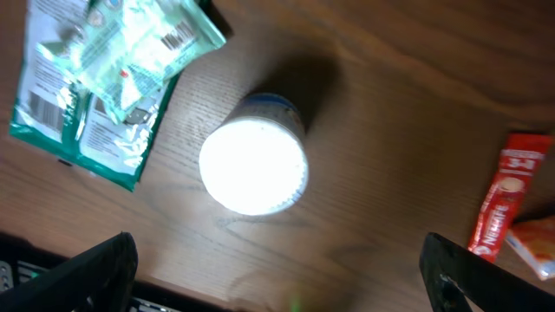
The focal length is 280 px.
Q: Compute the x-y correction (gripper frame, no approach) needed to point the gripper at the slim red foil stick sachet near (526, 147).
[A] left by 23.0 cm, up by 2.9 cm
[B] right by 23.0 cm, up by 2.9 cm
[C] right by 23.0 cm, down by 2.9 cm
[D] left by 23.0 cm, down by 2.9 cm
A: C
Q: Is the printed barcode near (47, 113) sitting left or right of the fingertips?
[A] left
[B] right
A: A
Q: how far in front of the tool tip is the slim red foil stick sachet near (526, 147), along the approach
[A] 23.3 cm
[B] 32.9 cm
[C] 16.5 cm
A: C
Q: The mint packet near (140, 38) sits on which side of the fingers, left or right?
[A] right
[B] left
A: B
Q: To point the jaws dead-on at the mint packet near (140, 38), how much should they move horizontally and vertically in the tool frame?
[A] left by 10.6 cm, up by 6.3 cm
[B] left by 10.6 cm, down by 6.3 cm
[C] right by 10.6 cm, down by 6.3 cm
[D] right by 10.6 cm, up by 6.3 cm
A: A
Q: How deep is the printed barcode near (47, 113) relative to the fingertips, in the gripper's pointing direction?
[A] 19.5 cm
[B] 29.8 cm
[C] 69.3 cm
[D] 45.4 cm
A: A
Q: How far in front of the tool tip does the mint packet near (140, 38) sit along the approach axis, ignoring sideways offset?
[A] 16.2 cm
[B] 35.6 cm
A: A
